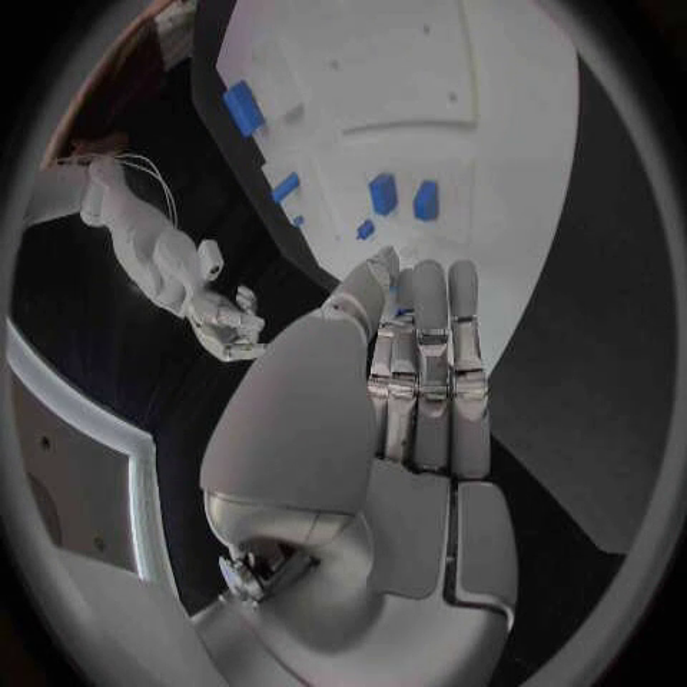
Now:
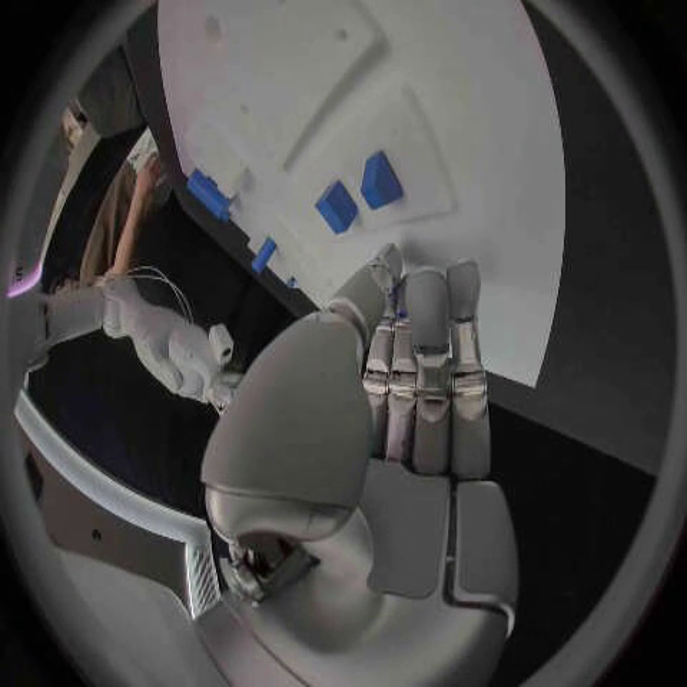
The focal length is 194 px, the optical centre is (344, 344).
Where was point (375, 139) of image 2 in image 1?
[435, 171]
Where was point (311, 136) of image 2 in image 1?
[384, 130]
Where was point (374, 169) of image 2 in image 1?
[429, 193]
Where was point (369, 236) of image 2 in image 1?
[396, 223]
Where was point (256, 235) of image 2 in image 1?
[281, 165]
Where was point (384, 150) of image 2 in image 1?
[438, 183]
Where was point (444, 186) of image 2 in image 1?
[467, 229]
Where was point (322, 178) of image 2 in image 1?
[379, 165]
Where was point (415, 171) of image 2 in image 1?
[453, 208]
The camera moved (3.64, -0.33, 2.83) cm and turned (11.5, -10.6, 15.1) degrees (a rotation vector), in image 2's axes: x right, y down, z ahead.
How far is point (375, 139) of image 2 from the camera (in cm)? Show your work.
In image 1: (435, 171)
Lens distortion: too large to triangulate
Depth by eye ~ 6.8 cm
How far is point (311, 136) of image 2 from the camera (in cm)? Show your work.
In image 1: (384, 130)
Lens distortion: too large to triangulate
Depth by eye ~ 8.4 cm
